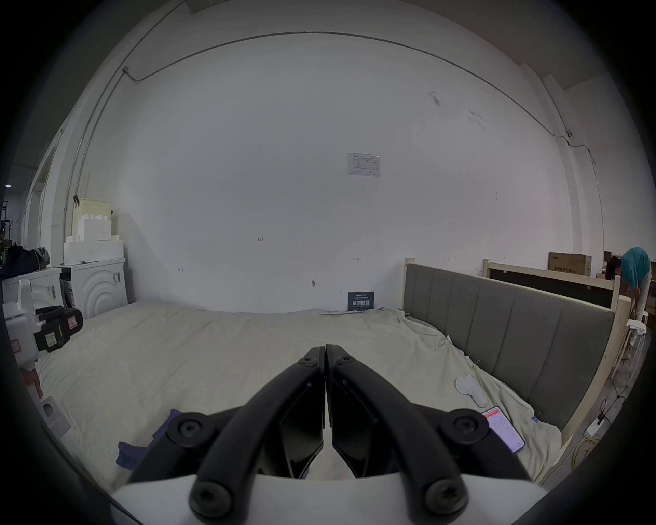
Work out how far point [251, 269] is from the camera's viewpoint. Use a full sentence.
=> Along the camera's viewing axis, point [251, 269] is 1.185 metres out.
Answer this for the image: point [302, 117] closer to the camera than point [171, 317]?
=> No
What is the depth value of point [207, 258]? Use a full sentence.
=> The distance between the camera and point [207, 258] comes out to 1.155 metres.
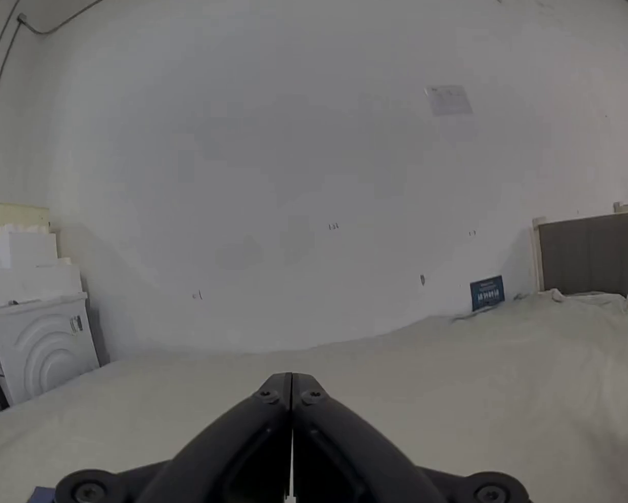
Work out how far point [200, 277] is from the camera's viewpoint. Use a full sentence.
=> Along the camera's viewing axis, point [200, 277] is 1.209 metres out.
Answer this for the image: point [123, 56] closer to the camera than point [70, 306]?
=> No
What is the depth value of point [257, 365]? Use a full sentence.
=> The distance between the camera and point [257, 365] comes out to 0.946 metres.
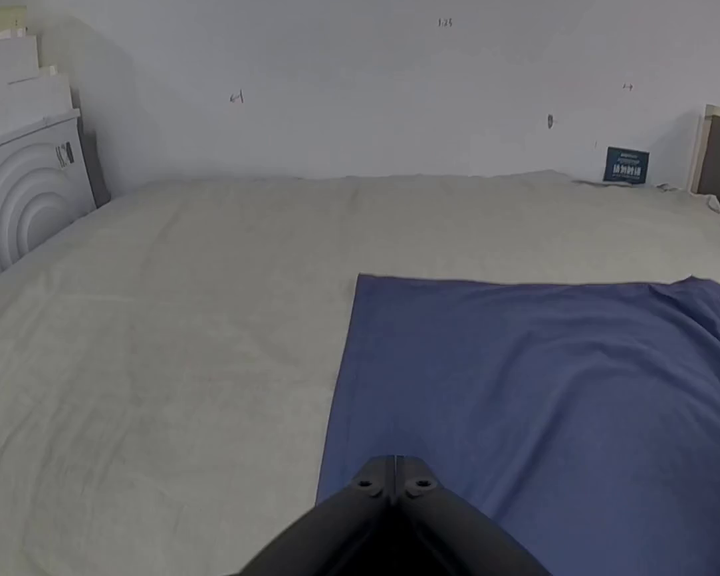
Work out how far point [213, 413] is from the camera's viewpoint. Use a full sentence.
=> Along the camera's viewing axis, point [213, 413] is 0.339 metres out.
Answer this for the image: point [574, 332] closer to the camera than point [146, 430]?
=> No
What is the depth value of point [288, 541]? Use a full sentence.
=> The distance between the camera and point [288, 541] comes out to 0.067 metres.
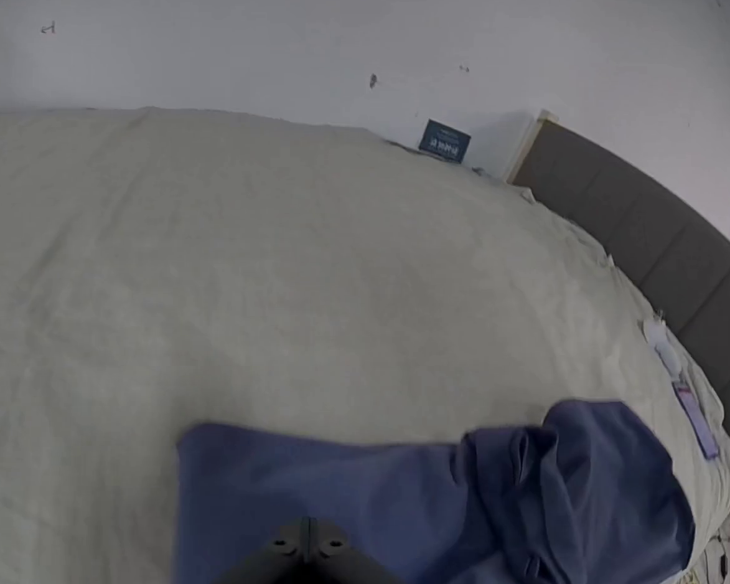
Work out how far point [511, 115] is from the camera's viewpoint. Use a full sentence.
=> Along the camera's viewing axis, point [511, 115] is 1.153 metres out.
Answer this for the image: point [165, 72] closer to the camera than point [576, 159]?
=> Yes
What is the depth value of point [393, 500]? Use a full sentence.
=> The distance between the camera and point [393, 500] comes out to 0.160 metres.
